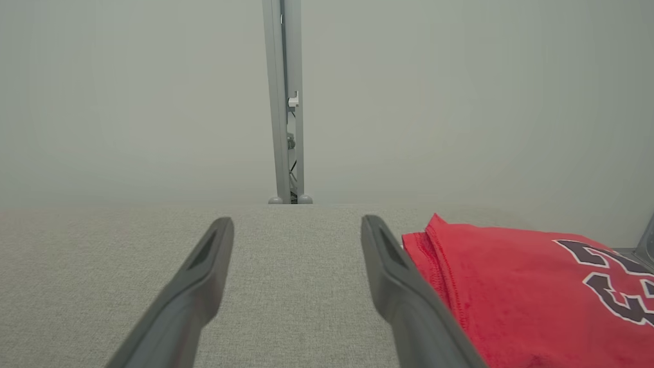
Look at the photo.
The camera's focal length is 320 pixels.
Of pixel (510, 294) and pixel (172, 174), the more distant from the viewpoint is pixel (172, 174).
A string stretched from pixel (510, 294) to pixel (13, 69) would measure 100.3 centimeters.
A straight line from pixel (372, 235) to pixel (133, 21) would be 77.2 centimeters long.
The distance of pixel (463, 42) from pixel (172, 174) is about 72.6 centimeters.
Along the camera's viewing axis, pixel (372, 235) is 10.1 centimeters out.
In camera coordinates, pixel (133, 21) has a depth of 63.7 centimeters.
The range from the camera to pixel (463, 42) is 69.6 centimeters.
The camera depth at pixel (605, 343) is 24.3 centimeters.
